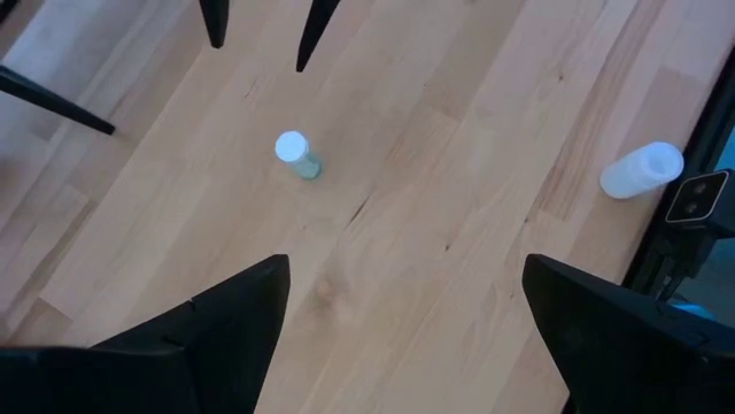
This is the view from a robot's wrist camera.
Let me know how far beyond the pale cap @ <296, 154> the spot at pixel <562, 43> sits along the viewing direction. Use mm. Just the number.
63
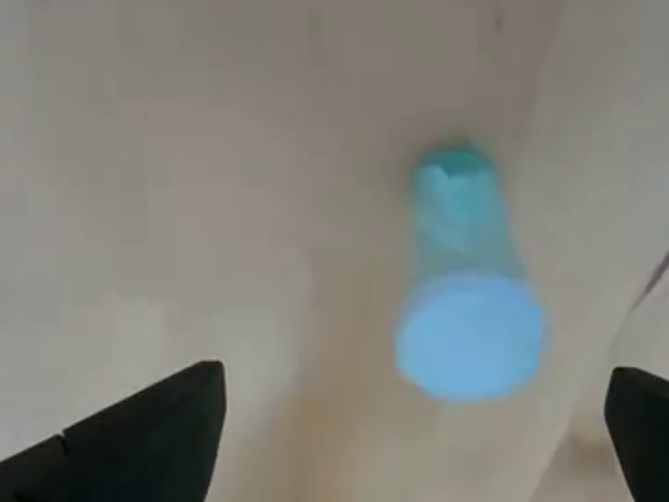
Let me know how far beyond the blue-capped bottle @ <467, 298> the spot at pixel <398, 87> sits along the viewing direction. Use mm. Just the number.
43
